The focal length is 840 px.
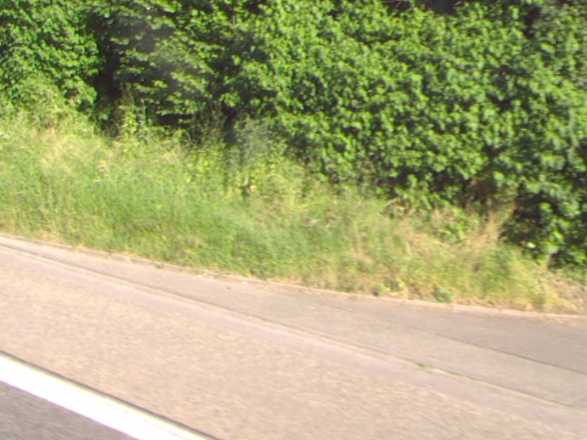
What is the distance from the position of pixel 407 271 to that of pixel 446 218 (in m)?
1.59

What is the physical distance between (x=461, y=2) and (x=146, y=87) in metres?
7.11

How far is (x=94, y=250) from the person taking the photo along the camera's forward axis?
10.3 meters

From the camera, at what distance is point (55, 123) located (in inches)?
628

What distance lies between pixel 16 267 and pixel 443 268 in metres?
4.53

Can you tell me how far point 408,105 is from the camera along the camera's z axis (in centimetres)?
1048

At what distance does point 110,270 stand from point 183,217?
1062 millimetres

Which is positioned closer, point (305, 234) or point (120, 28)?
point (305, 234)

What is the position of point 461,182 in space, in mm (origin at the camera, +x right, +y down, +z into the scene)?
(2109, -455, 10322)

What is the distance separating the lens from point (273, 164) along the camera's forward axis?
462 inches

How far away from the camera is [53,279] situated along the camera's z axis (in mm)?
8717

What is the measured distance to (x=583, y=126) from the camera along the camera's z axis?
9.46 m

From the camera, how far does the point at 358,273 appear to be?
922cm

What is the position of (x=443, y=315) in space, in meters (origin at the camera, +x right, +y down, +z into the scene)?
(1.58, 0.94, 8.69)

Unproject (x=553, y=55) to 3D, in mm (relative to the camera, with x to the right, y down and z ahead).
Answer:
(3061, -1852, 9557)

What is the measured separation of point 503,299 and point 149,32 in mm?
8798

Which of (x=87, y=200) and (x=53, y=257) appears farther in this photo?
(x=87, y=200)

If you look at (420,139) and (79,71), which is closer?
(420,139)

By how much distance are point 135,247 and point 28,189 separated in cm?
206

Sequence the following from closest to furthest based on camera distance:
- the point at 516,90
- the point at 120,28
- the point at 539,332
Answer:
the point at 539,332
the point at 516,90
the point at 120,28

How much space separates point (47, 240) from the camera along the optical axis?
10.6m

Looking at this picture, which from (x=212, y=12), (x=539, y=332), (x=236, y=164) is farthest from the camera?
(x=212, y=12)

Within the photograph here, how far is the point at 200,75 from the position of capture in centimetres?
1351
